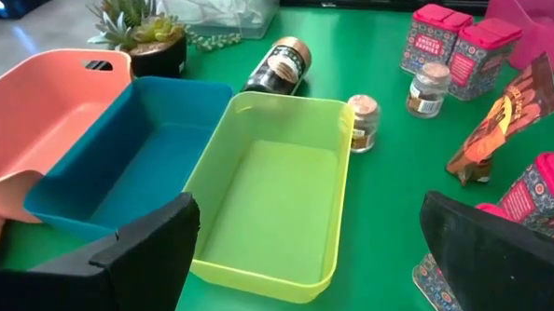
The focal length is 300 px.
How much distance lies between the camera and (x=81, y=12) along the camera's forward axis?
2.837m

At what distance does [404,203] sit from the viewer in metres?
0.297

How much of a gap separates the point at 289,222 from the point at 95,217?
19.6 cm

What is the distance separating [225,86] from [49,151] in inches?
9.24

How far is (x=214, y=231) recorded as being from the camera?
28.8 centimetres

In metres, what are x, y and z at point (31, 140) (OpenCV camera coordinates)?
(-0.300, -0.019, 0.370)

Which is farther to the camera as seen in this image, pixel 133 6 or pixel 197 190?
pixel 133 6

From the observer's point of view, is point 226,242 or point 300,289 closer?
point 300,289

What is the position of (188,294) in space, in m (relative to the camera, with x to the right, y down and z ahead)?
(-0.074, 0.117, 0.253)

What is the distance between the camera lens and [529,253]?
6.3 cm

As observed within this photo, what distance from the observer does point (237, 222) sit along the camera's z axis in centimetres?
29.3

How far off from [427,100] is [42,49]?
301.4 cm

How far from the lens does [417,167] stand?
1.070ft

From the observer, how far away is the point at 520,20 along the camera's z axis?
41.2 centimetres

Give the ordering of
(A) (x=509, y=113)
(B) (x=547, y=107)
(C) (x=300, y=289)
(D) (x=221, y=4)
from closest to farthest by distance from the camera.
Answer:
(C) (x=300, y=289) < (B) (x=547, y=107) < (A) (x=509, y=113) < (D) (x=221, y=4)

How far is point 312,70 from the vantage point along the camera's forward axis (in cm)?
46.1

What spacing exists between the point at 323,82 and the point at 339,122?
141 millimetres

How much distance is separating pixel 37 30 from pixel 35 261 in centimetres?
326.2

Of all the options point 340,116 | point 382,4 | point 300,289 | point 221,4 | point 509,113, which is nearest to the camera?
point 300,289

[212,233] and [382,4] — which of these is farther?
[382,4]

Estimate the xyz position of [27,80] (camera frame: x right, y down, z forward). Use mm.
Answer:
(-300, -90, 364)

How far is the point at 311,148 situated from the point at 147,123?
204 millimetres

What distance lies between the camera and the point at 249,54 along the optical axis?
19.68 inches
